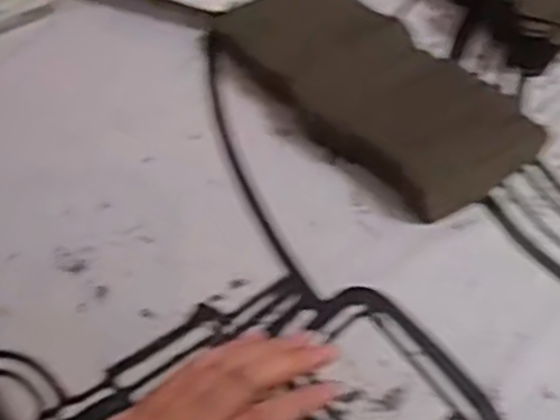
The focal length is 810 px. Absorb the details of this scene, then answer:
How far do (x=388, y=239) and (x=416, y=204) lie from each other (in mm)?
30

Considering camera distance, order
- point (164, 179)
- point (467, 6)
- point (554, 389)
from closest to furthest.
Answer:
point (554, 389) → point (164, 179) → point (467, 6)

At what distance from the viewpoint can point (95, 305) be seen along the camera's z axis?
0.496 metres

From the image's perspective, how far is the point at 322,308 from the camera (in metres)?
0.487

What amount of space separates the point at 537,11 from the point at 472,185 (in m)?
0.141

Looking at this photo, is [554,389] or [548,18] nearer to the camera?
[554,389]

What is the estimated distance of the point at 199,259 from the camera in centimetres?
51.0

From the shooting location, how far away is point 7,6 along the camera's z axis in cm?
65.9

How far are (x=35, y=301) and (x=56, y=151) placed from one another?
0.116 meters

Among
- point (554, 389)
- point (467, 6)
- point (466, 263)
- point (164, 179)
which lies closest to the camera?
point (554, 389)

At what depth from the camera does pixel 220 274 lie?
1.646 ft

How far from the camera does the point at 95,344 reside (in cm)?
47.7

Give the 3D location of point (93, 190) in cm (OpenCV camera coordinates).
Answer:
(-12.4, -1.2, 54.5)

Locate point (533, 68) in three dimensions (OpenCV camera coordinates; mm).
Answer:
(186, -103, 592)

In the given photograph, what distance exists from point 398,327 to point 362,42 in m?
0.216

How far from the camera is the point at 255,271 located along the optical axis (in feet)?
1.649

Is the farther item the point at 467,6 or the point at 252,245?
the point at 467,6

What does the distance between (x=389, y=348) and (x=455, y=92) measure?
18.6cm

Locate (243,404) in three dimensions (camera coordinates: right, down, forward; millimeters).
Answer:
(-18, 98, 400)

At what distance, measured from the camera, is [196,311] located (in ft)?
1.601

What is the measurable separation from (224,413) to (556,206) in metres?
0.260

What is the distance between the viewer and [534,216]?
20.22 inches

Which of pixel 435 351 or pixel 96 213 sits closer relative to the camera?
pixel 435 351
